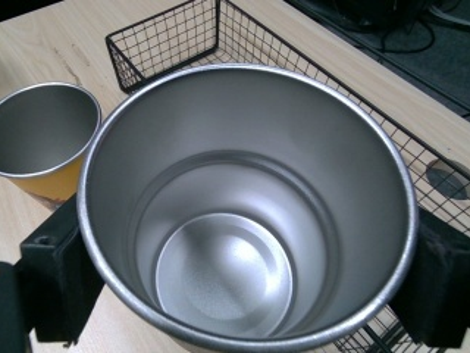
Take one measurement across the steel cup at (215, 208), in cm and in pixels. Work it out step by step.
True size ≈ 7.2 cm
Endpoints: (78, 208), (417, 208)
Apparent size = 417 - 78 = 339 px
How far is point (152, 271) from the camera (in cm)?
11.1
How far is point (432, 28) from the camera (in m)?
1.529
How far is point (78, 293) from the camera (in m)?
0.071
